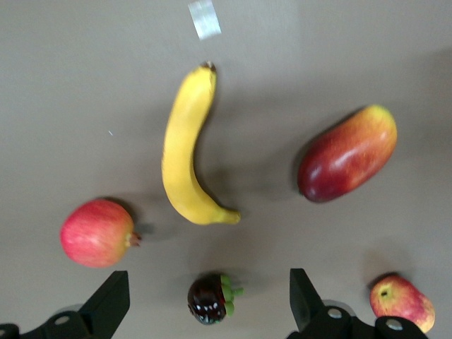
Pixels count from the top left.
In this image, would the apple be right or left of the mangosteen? right
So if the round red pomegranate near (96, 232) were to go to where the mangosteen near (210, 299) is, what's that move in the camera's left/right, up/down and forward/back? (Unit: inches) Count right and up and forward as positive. [4.7, -3.9, 2.3]
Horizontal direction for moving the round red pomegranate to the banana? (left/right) right
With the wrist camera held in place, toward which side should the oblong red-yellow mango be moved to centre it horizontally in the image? left
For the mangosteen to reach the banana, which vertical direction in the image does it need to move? up
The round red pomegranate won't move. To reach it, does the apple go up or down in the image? up
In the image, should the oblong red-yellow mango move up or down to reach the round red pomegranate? down
